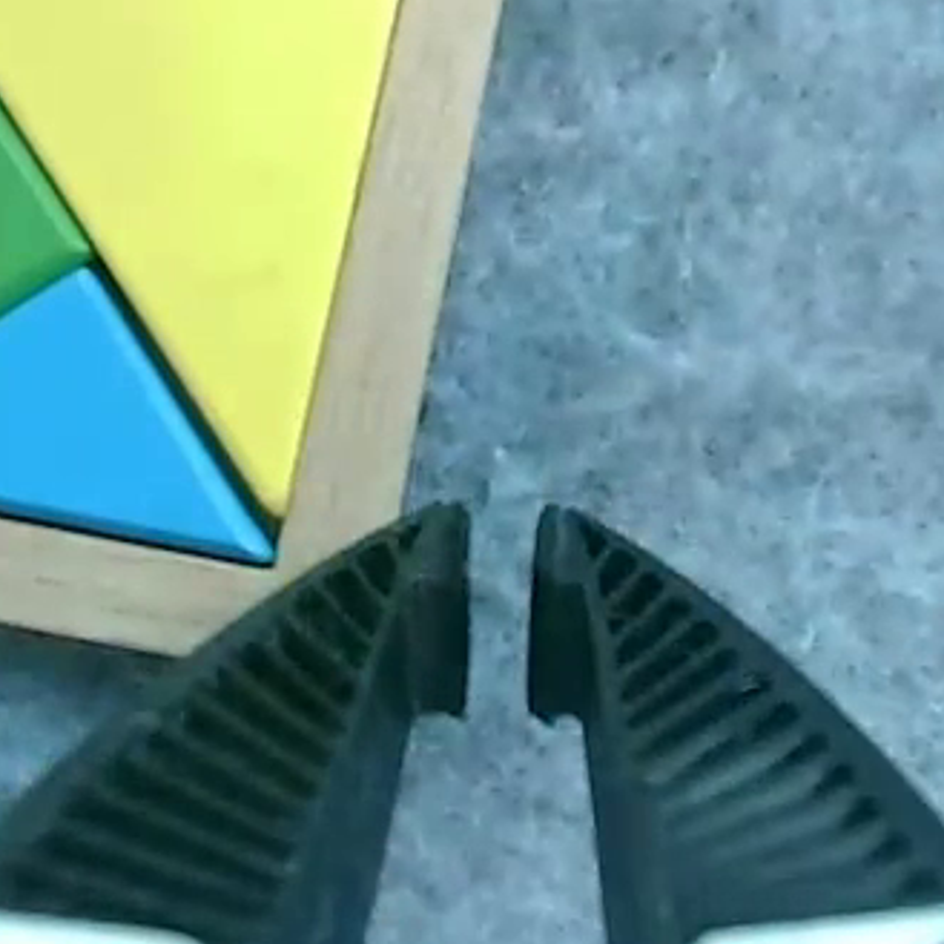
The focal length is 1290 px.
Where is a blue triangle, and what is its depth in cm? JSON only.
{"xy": [50, 420], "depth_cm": 12.3}
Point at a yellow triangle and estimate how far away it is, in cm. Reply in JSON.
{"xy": [173, 4], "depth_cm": 12.9}
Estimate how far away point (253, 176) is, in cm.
12.8
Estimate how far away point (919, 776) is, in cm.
13.1
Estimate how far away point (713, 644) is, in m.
0.103
